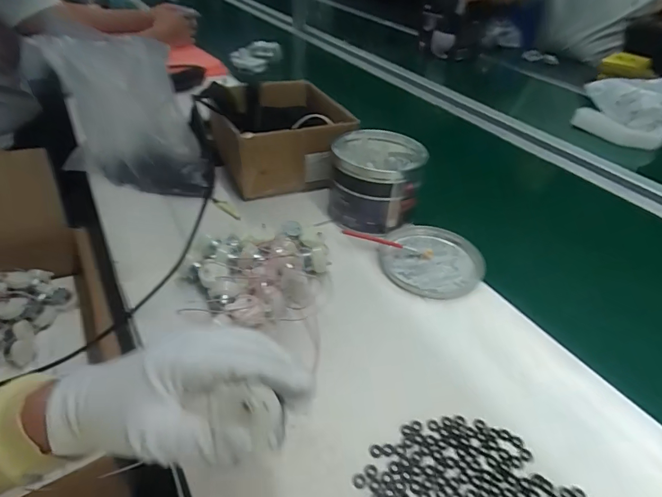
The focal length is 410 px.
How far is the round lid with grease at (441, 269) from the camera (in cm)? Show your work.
Edge pixels: (378, 246), (478, 284)
Real size ≈ 14.1 cm
Apparent size = √((478 − 378)² + (284 − 246)²) = 107 px
Depth = focal length × real size ÷ apparent size = 410 × 14.1 ÷ 107 = 54.0 cm
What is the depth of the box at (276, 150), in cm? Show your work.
Edge pixels: (210, 124), (359, 124)
Real size ≈ 24.8 cm
Apparent size = 359 − 210 = 149 px
Depth = focal length × real size ÷ apparent size = 410 × 24.8 ÷ 149 = 68.2 cm
